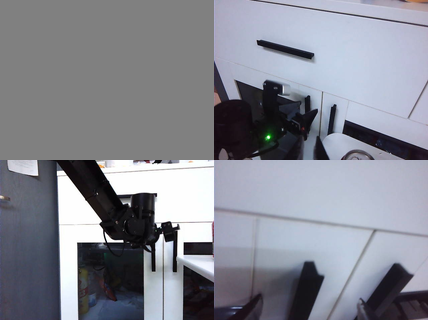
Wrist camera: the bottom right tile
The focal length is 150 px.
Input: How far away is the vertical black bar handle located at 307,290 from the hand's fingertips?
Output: About 0.8 centimetres straight-line.
